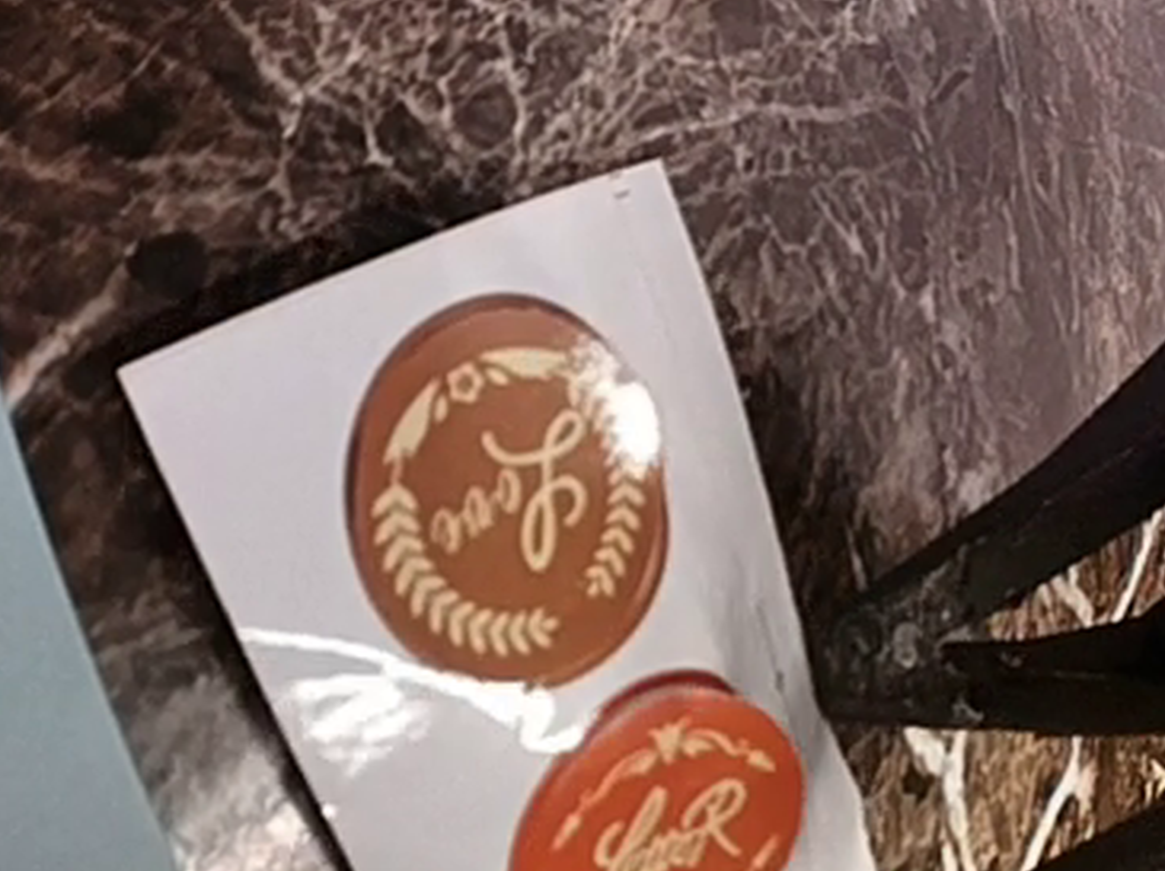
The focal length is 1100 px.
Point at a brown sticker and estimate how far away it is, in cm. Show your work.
Pixel: (509, 518)
Endpoints: (507, 298), (507, 677)
Span in pixels = 677 - 298 = 379 px
Real span ≈ 3.2 cm
Depth = focal length × real span / span in pixels = 1100 × 3.2 / 379 = 9.3 cm
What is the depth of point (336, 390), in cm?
8.2
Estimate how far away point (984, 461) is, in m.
0.165
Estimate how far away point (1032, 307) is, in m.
0.182
